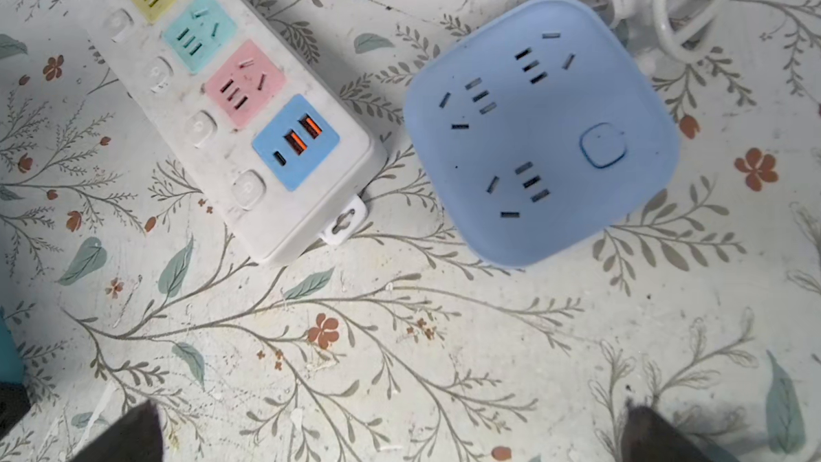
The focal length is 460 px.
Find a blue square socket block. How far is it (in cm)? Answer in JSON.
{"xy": [542, 133], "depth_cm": 19.5}
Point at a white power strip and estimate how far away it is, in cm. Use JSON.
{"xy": [276, 150], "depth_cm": 22.1}
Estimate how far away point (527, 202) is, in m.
0.191
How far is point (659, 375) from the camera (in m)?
0.193
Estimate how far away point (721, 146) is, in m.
0.207
